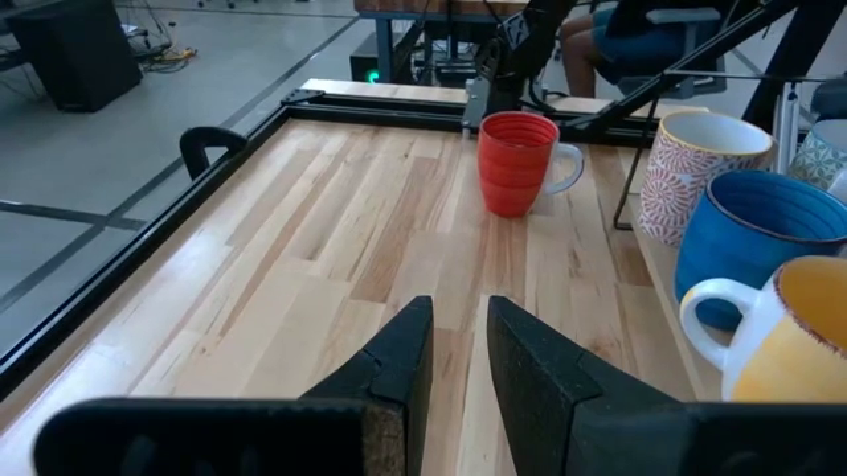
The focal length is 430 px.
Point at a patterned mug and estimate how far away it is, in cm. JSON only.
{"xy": [690, 163], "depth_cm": 35.6}
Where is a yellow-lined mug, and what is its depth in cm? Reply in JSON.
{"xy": [781, 362], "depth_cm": 22.2}
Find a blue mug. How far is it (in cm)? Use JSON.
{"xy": [786, 212], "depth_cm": 31.4}
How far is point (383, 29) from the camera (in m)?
1.63
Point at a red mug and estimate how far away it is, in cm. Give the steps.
Position in the image: (519, 134)
Edge pixels: (530, 114), (530, 208)
Size in the image = 208 - 114 = 94 px
Physical size ≈ 10.9 cm
Distance = focal length · physical size / size in the image = 430 · 10.9 / 94 = 49.9 cm
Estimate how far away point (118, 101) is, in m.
2.99
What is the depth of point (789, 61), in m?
0.55
